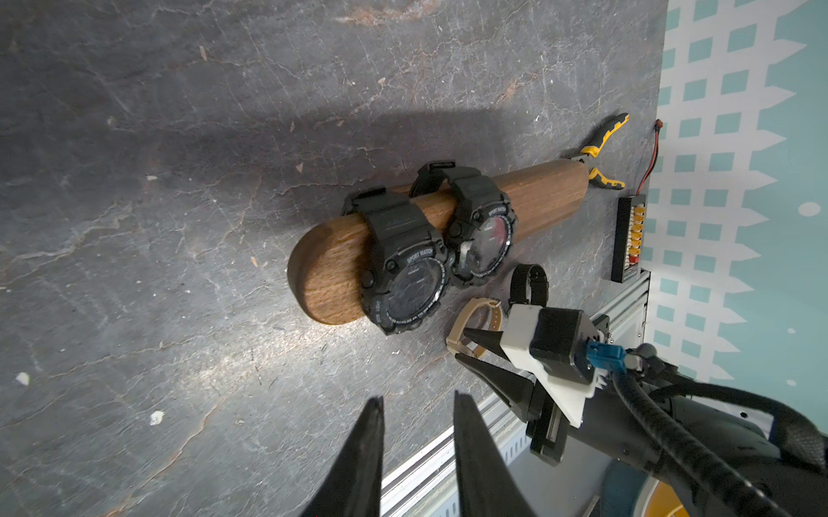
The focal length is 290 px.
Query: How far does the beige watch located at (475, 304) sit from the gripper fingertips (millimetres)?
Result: 219 millimetres
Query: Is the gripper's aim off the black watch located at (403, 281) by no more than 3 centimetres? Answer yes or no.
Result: Yes
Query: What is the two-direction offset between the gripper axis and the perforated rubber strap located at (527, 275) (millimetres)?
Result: Right: 129 millimetres, down: 89 millimetres
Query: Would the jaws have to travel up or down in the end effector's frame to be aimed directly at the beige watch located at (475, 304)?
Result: Down
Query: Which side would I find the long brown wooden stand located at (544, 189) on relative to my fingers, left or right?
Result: Right
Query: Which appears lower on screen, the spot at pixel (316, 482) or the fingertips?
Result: The spot at pixel (316, 482)
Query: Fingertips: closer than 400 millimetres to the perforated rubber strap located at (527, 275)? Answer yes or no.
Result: Yes
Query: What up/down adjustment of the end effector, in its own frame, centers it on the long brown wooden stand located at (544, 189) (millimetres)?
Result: Up: 29 millimetres
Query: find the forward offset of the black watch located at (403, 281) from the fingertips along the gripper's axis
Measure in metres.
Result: 0.052 metres
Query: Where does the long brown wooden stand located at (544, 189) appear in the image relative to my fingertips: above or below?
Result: Above
